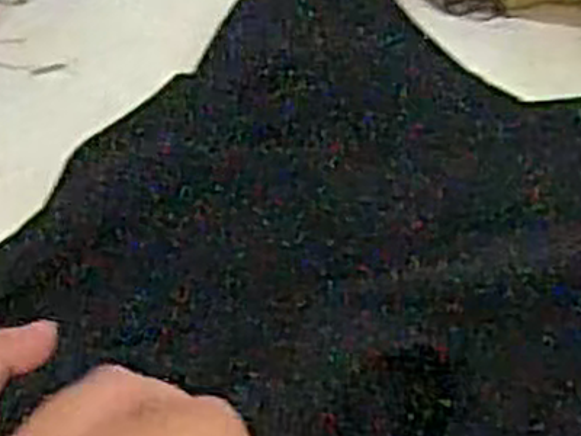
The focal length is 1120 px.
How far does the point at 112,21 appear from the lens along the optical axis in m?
0.56

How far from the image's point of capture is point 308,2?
1.768 feet

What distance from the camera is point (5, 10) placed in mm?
555

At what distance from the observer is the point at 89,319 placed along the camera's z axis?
386 mm

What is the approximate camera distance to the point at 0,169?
491 mm

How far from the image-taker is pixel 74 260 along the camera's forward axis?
0.40 m

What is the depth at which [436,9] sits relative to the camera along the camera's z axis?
0.56 m

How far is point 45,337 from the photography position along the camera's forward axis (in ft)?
0.95
